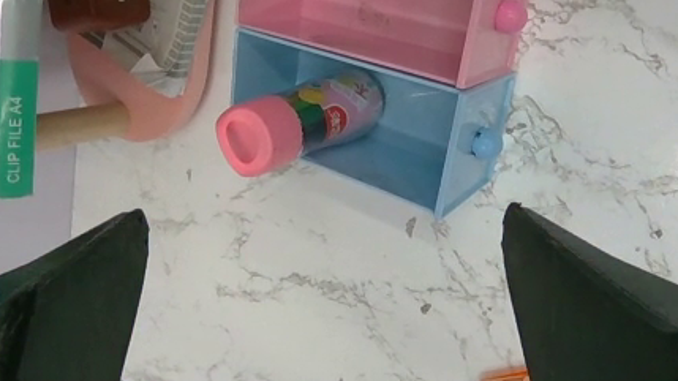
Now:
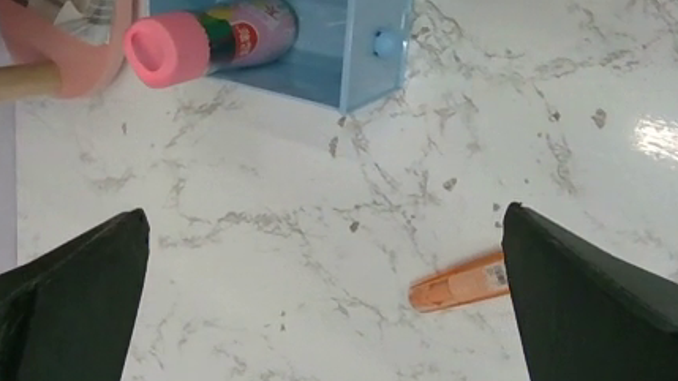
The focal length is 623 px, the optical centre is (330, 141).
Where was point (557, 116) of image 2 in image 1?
[659, 233]
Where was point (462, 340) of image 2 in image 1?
out of view
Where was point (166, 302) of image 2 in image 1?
[218, 349]
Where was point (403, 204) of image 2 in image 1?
[481, 295]
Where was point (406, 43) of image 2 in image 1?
[501, 138]
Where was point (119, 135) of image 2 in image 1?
[183, 179]
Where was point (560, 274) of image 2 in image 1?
on the gripper
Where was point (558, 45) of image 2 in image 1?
[668, 162]
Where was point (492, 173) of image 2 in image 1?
hidden
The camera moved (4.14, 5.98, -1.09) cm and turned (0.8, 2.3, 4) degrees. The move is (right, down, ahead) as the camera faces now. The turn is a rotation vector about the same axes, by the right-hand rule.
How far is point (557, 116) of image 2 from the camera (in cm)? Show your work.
Match in image 1: (659, 233)
Lens distortion: small
Corrected for the turn = (659, 233) rotated by (-0.8, -2.3, -4) degrees = (634, 218)
Disparity in y = 218 - 116 = 102 px
Pixels from centre = 218 - 141 = 77 px
Depth = (focal length * move down - pixels from centre * move ahead) / disparity = (623 * 5.98 - 77 * (-1.09)) / 102 = (3725.54 - (-83.93)) / 102 = 3809.47 / 102 = 37.3 cm
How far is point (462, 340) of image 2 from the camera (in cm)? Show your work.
Match in image 1: out of view, so can't triangulate
Estimated depth: about 43.5 cm
